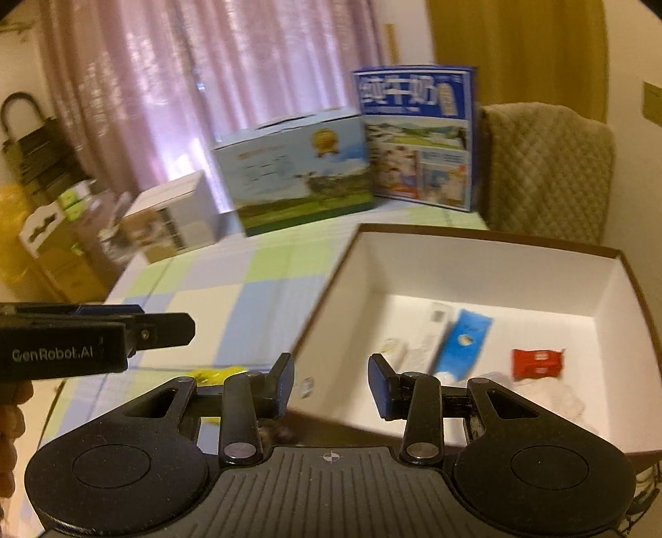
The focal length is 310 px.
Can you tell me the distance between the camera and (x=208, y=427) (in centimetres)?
32.1

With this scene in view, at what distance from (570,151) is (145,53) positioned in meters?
1.775

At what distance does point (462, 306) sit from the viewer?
15.50 inches

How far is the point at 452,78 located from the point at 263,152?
1.159 ft

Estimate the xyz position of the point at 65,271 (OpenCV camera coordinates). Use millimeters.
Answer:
(-1142, -8, 978)

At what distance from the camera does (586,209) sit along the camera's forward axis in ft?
1.992

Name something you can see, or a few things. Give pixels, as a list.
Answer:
- yellow wrapper [217,375]

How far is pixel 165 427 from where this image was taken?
0.058 metres

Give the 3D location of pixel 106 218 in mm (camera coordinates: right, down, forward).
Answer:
(-1020, -247, 1139)

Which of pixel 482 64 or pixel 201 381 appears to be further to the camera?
pixel 482 64

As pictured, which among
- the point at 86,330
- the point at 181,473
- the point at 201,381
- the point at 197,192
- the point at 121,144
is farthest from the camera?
the point at 121,144

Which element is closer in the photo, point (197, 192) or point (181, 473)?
point (181, 473)

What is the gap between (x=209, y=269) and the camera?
57.5 cm

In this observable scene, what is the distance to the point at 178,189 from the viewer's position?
592 millimetres

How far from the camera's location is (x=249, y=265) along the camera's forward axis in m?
0.560

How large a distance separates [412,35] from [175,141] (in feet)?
4.297

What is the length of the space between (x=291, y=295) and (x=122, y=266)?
100.4 cm

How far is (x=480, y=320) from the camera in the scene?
14.38 inches
